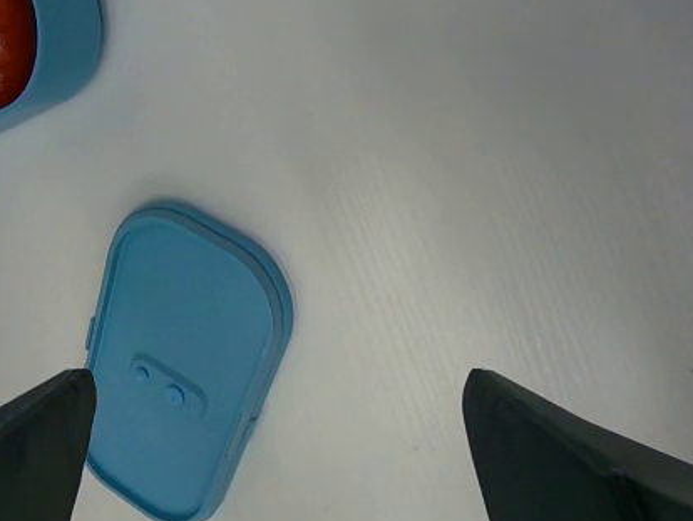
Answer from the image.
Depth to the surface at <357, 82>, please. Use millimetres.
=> 252 mm
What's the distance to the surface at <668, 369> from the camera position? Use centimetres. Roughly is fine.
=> 24 cm
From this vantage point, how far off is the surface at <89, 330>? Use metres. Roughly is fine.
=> 0.34 m
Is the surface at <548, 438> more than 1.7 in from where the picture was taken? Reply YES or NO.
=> YES
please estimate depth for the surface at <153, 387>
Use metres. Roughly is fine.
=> 0.33 m
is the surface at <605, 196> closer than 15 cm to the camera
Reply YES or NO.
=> NO
